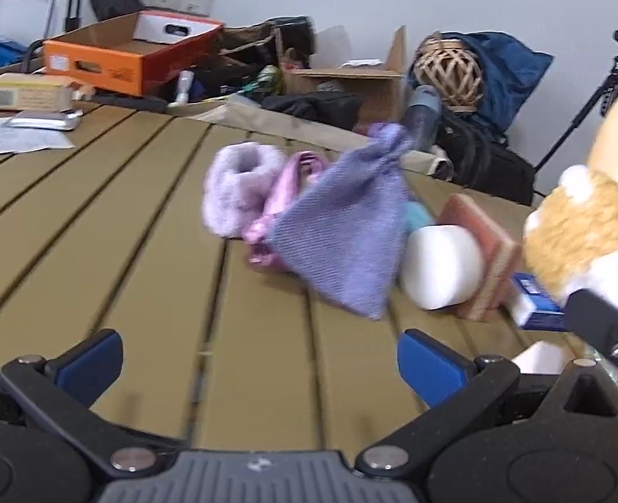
Report the depth value at the spot at (447, 432). Use centimeters. -> around 7.0 cm
Could you check which is nearer to the camera, the spot at (195, 266) or the spot at (65, 306)? -> the spot at (65, 306)
Out of the spot at (513, 196) and the spot at (523, 228), which is closer in? -> the spot at (523, 228)
Can you see whether the spot at (546, 213) or the spot at (441, 186) is farther from the camera? -> the spot at (441, 186)
Tell me the distance between the spot at (195, 266) and the spot at (513, 196). Use centimeters. -> around 84.8 cm
